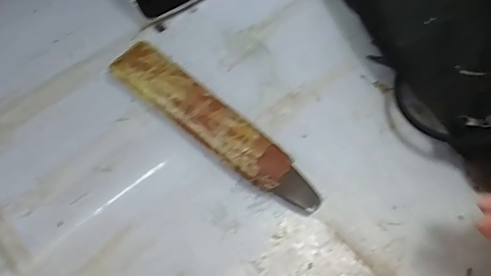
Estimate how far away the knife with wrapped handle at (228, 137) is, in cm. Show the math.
Endpoints: (123, 54), (320, 205)
Physical size: about 18.9 cm
Size in pixels = sqrt((320 - 123)^2 + (205 - 54)^2) = 248 px
Focal length: about 450 px
Depth = focal length * physical size / size in pixels = 450 * 18.9 / 248 = 34.3 cm
